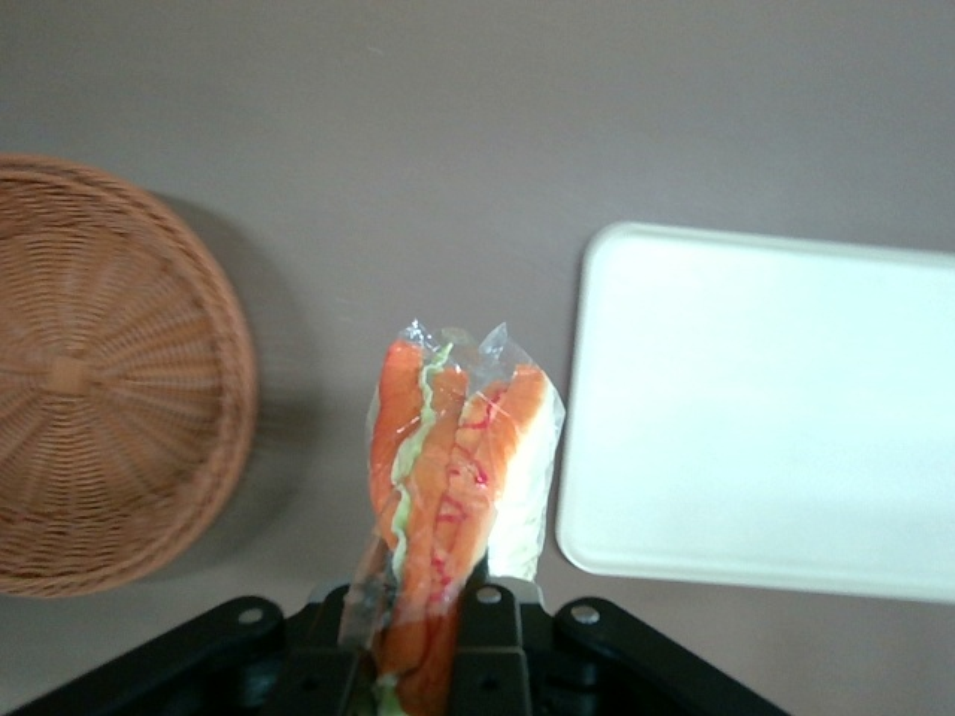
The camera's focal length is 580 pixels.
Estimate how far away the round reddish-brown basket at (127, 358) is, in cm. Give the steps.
True size ≈ 26.3 cm
Edges: (128, 184), (128, 581)
Apparent size = 581 - 184 = 397 px
Distance from the camera = focal length · true size / apparent size = 580 · 26.3 / 397 = 38.4 cm
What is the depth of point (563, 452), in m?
0.444
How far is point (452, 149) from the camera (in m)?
0.425
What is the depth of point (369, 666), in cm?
10.0
